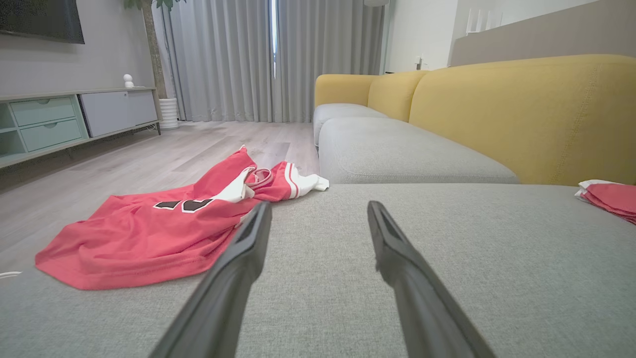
Operator: In this image, is point <69, 205> over 500mm away from the camera? Return a boolean.
Robot: true
Operator: Can you tell how far point <397, 127> is from the camera? A rough figure will do.
Robot: ~1182mm
Operator: Range to point <120, 137>? A rough figure will do.
Robot: ~2510mm
